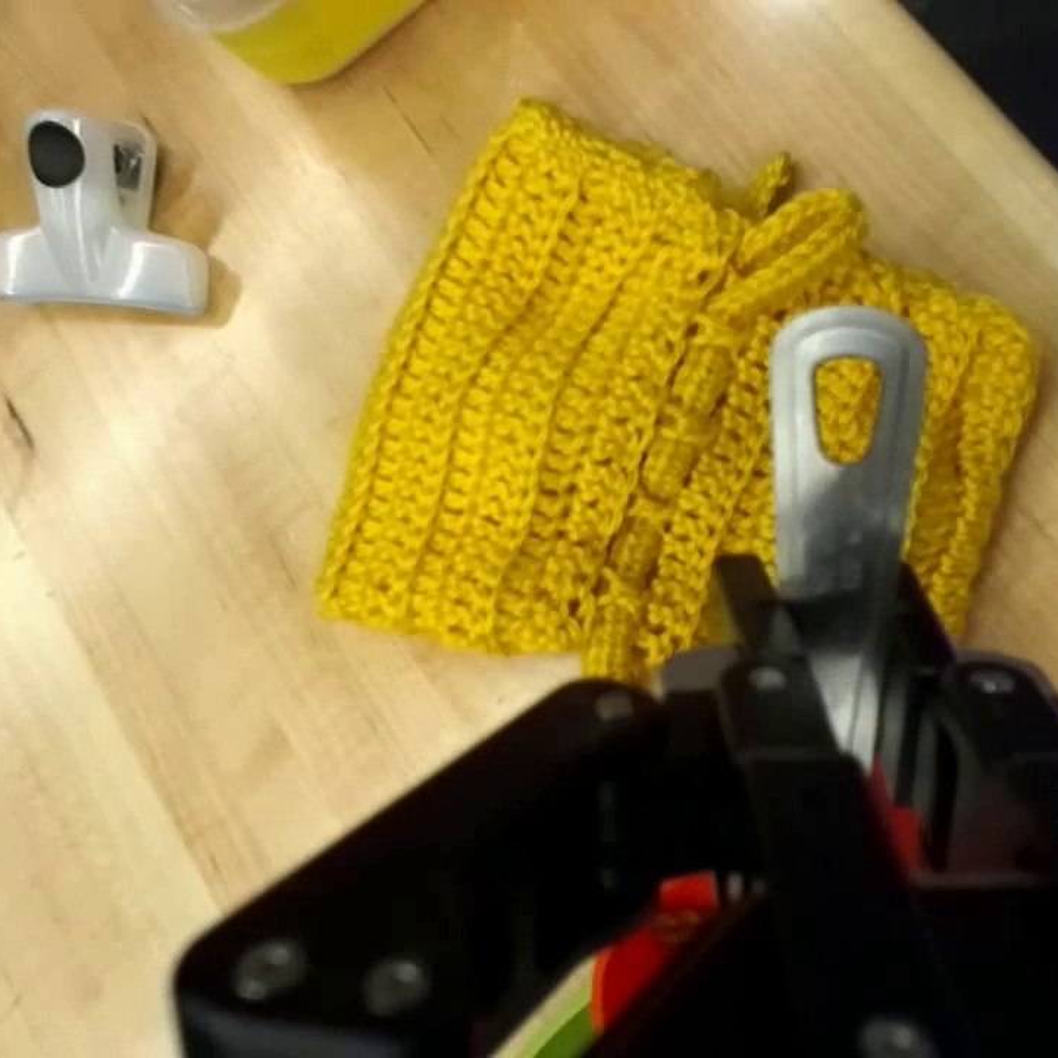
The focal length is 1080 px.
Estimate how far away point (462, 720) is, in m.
0.353
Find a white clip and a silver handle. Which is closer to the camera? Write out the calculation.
White clip: at (96, 244), depth ~ 38.2 cm
Silver handle: at (850, 509), depth ~ 15.7 cm
Comparison: 15.7 < 38.2
Closer: silver handle
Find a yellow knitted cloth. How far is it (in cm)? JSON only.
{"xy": [554, 428], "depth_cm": 31.2}
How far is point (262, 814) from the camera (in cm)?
36.8
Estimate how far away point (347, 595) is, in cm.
32.7
